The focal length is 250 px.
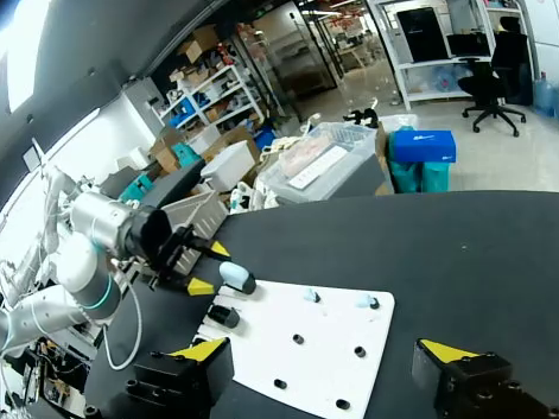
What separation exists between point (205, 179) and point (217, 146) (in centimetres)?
117.9

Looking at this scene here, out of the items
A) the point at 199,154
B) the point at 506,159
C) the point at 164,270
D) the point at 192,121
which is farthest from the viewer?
the point at 192,121

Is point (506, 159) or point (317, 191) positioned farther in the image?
point (506, 159)

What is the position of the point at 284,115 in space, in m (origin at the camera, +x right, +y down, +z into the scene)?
(0.030, -1.480, 3.760)

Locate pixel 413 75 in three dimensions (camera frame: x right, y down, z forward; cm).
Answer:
(148.0, -169.3, 238.4)

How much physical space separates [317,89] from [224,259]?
5485 millimetres

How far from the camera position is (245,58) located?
117.55 inches

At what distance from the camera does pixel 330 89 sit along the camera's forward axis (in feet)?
16.495

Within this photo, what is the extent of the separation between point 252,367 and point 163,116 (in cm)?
540.4

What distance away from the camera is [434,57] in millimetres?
1952

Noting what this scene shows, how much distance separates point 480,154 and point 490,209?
5.529ft

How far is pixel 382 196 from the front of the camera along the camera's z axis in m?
0.410

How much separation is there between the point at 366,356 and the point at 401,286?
98mm

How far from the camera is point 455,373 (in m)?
0.048

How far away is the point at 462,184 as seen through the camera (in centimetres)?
129.9

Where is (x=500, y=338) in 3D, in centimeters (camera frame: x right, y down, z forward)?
(21.5, 12.1, 14.9)

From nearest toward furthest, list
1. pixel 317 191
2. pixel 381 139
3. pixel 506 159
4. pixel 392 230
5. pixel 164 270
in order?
pixel 392 230
pixel 164 270
pixel 317 191
pixel 381 139
pixel 506 159

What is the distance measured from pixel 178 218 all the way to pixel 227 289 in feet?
1.608

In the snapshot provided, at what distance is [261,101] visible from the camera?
3425 millimetres

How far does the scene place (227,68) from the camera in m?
3.099

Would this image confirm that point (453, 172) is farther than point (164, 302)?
Yes

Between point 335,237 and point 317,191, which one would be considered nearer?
point 335,237

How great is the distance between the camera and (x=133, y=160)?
4.206m
